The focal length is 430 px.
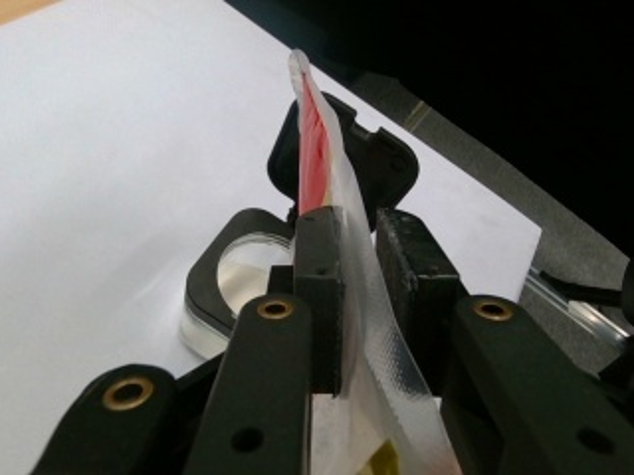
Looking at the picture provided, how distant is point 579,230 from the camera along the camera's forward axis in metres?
1.47

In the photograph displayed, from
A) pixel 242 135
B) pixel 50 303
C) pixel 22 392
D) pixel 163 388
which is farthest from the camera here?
pixel 242 135

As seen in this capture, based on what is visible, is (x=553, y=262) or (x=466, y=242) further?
(x=553, y=262)

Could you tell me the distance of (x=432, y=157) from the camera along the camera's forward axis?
44.9cm

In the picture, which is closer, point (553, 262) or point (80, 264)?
point (80, 264)

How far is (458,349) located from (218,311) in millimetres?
165

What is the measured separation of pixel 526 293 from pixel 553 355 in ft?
4.65

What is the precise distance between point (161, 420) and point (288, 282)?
43 millimetres

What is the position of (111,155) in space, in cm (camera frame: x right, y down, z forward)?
(-15.9, -6.4, 33.2)

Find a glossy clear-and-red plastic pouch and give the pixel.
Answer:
[319, 149]

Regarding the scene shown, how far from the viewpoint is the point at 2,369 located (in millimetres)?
245

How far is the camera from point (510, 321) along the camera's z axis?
7.2 centimetres

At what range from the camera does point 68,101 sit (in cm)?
34.2

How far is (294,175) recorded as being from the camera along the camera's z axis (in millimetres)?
242

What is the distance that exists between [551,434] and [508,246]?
1.332 feet

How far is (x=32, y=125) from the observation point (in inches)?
12.69

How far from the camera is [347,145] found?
0.21 m

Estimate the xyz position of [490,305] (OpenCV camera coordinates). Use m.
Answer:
(0.031, 0.012, 0.076)
